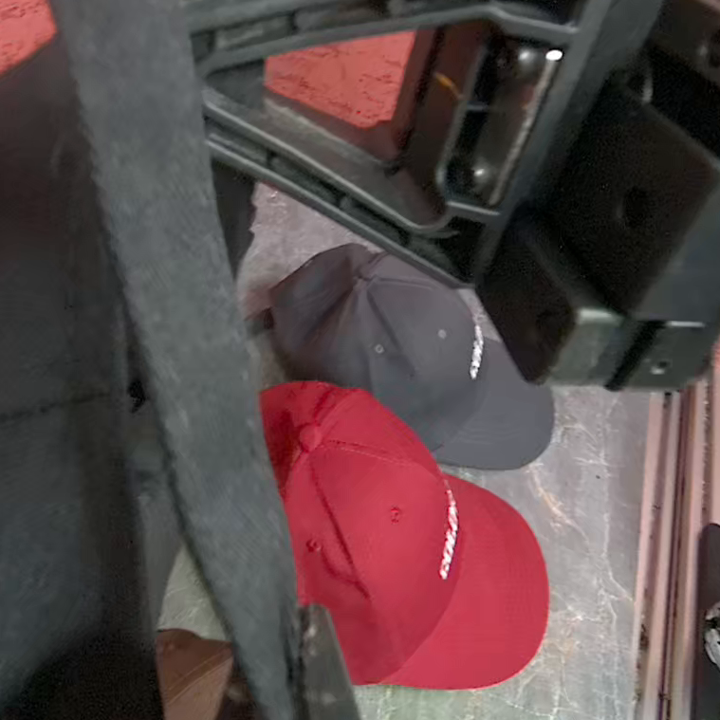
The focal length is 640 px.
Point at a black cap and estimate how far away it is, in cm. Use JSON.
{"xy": [371, 327], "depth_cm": 52.1}
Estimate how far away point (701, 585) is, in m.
0.51
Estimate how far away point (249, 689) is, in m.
0.07
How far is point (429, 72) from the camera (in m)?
0.13
